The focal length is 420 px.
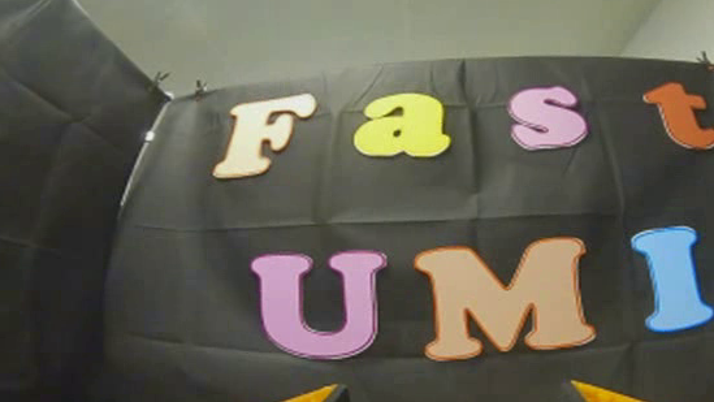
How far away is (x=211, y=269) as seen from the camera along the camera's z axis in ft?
2.715

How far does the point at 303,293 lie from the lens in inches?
30.15

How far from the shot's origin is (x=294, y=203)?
87.4cm

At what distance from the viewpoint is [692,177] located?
655 mm

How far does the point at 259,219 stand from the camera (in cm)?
87.0

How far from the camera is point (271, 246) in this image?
83.4 cm
